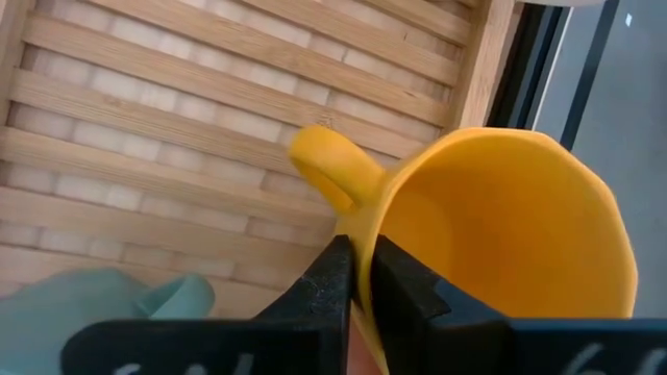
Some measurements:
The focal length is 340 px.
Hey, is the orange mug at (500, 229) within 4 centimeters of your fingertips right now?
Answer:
nope
